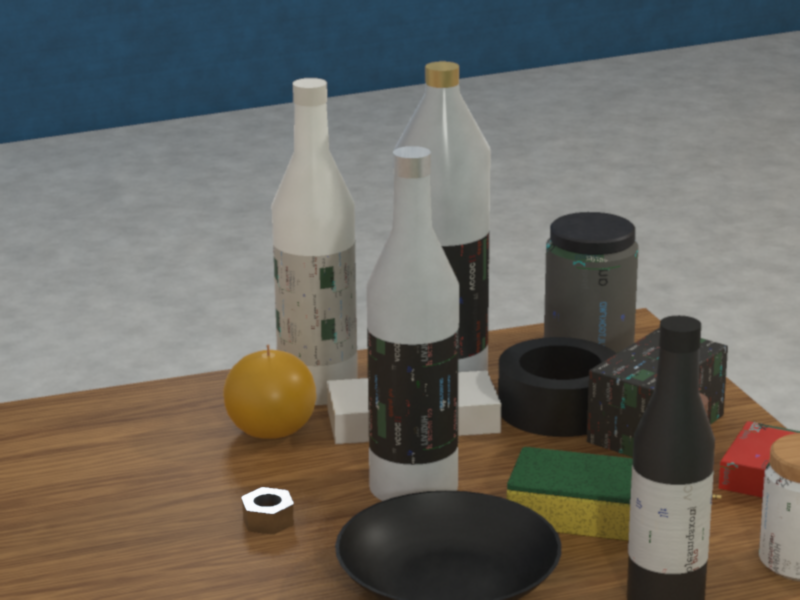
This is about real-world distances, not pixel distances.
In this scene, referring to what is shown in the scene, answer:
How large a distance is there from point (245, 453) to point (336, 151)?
2925 millimetres

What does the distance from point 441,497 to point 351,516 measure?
3.31 inches

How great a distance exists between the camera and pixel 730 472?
5.273 feet

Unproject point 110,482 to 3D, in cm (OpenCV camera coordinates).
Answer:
(-25.0, 15.8, 163.8)

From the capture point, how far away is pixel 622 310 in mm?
1832

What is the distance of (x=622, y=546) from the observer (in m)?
1.531

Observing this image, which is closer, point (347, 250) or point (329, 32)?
point (347, 250)

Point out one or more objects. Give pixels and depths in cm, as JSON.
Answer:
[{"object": "bowl", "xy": [448, 547], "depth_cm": 152.4}]

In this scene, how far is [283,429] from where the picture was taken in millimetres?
1683

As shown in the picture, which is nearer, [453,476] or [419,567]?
[419,567]

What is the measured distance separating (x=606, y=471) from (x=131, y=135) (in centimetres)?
328.7

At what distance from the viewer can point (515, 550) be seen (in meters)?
1.505

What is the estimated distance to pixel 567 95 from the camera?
4.979 m

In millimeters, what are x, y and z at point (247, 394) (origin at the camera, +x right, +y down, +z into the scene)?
(-134, 83, 1670)

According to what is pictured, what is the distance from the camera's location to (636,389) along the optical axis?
1.645 metres

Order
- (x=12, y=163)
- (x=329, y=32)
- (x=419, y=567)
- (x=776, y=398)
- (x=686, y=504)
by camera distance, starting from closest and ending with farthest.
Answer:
(x=686, y=504) < (x=419, y=567) < (x=776, y=398) < (x=12, y=163) < (x=329, y=32)

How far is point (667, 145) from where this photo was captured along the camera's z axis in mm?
4591

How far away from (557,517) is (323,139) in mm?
408
